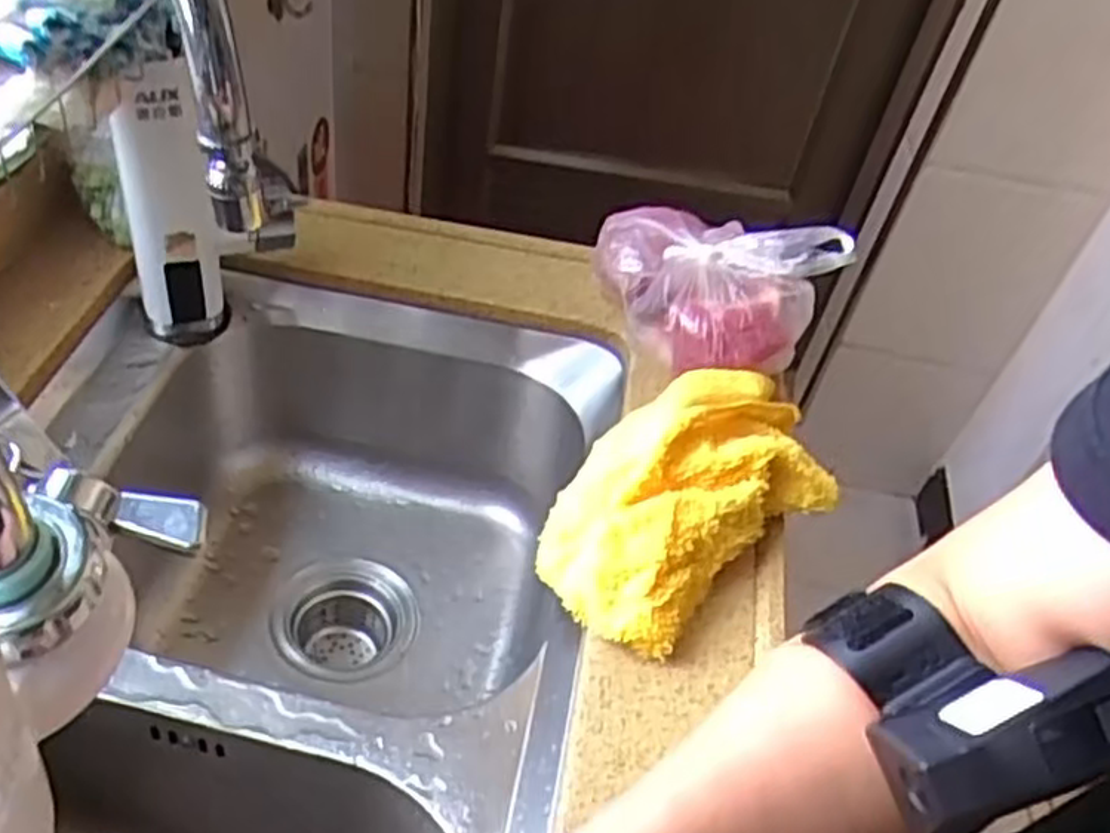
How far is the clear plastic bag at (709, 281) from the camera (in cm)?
63.6
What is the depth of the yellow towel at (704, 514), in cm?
52.8
